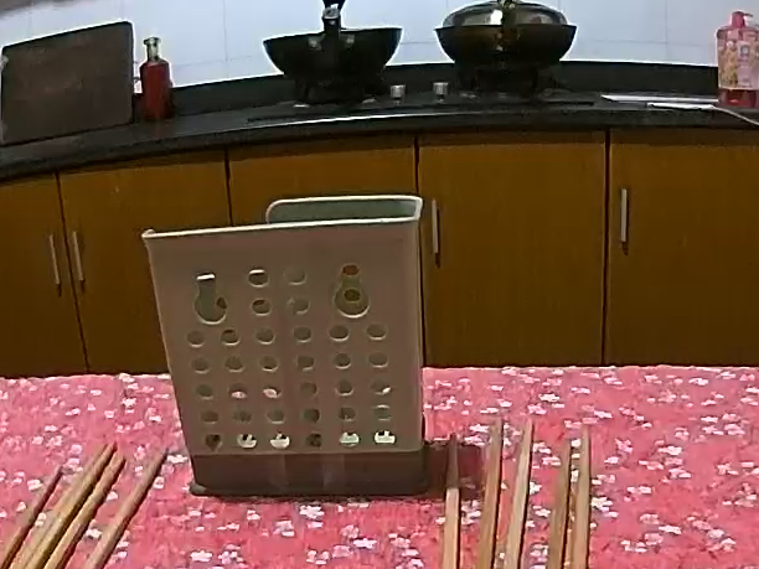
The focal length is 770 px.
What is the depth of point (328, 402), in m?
0.369
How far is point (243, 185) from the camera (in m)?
1.413
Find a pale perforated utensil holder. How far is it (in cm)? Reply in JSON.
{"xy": [294, 316], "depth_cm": 34.9}
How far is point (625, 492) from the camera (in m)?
0.386
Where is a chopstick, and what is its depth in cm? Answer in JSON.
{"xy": [453, 495], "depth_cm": 37.4}
